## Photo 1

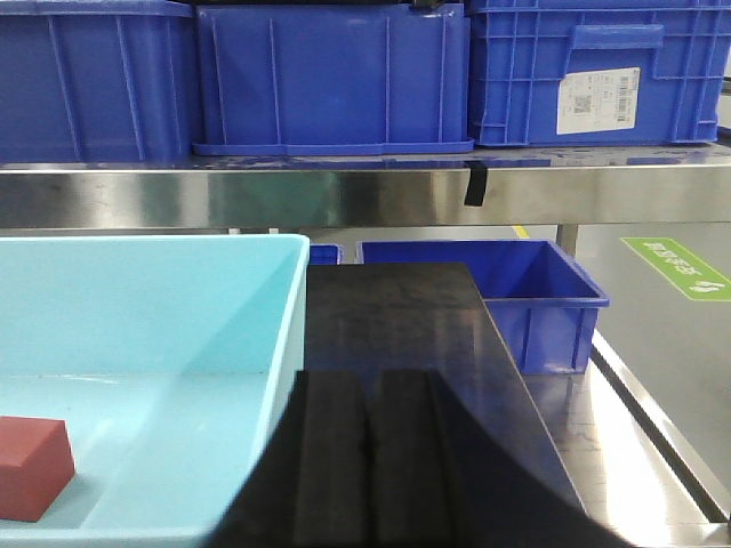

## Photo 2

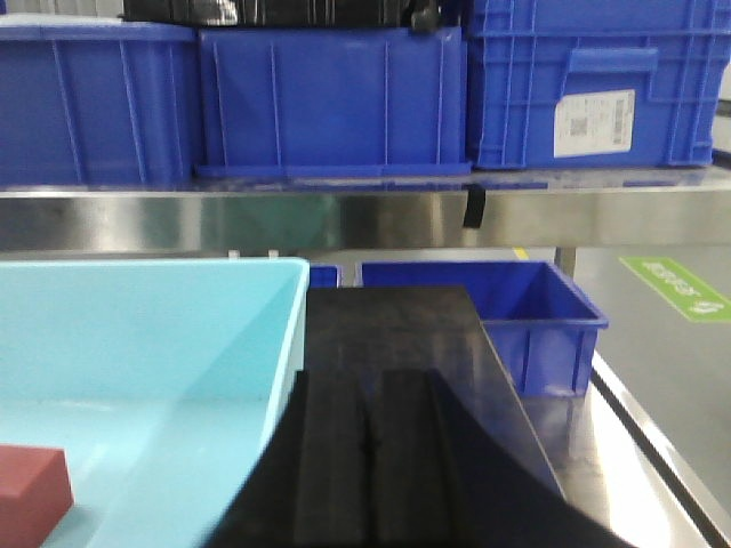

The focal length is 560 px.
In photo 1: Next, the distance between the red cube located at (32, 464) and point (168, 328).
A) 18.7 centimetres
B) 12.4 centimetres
B
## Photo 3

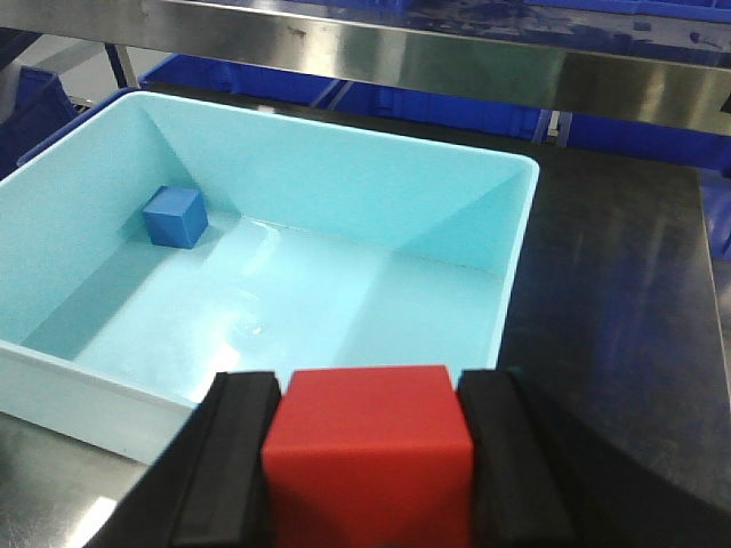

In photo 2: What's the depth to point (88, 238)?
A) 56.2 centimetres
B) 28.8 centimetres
A
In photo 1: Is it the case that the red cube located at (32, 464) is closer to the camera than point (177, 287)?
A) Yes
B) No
A
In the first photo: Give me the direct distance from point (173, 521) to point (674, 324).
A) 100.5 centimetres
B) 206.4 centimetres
B
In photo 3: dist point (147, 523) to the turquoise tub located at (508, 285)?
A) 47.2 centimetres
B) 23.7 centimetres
B
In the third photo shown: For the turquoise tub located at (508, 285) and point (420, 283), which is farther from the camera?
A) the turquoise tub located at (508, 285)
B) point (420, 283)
B
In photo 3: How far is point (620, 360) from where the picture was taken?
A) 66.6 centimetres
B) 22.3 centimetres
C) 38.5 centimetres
C
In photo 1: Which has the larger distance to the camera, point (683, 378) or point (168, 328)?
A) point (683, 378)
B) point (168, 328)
A
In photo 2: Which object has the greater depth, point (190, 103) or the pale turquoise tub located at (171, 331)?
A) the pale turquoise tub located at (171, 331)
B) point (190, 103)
B
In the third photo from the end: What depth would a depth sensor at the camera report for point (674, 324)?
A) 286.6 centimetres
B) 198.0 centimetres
B
